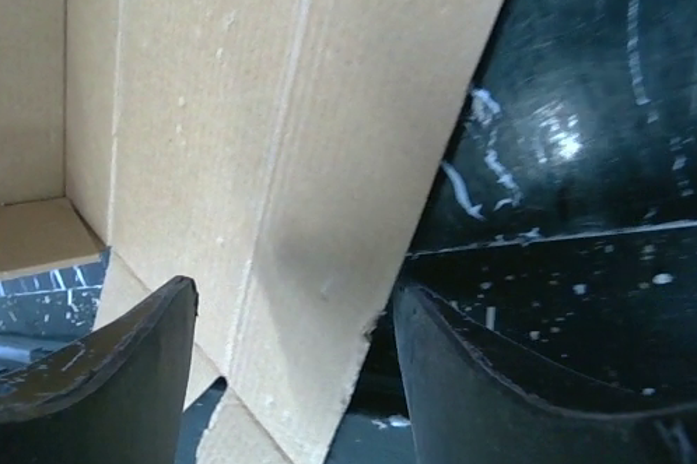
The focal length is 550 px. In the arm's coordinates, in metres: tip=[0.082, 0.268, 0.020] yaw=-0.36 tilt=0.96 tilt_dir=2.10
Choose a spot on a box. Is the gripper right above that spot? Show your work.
Box: pixel (203, 80)
Spot straight below the gripper: (325, 285)
Gap right in the picture ≈ -0.052 m
Gap up in the picture ≈ 0.055 m
Picture right, in the arm's axes = (cos(yaw), sin(yaw)) = (cos(-0.36), sin(-0.36)) = (0.936, -0.352)
Picture up, in the arm's axes = (-sin(yaw), cos(yaw)) = (0.352, 0.936)
Move = gap right * picture right + gap up * picture up = -0.052 * (0.936, -0.352) + 0.055 * (0.352, 0.936) = (-0.029, 0.070) m
Target = tip + move = (0.082, 0.268) + (-0.029, 0.070) = (0.053, 0.338) m
Distance to move = sqrt((-0.029)^2 + 0.070^2) = 0.076 m
Lined up (within 0.02 m)? 0.076 >= 0.02, so no
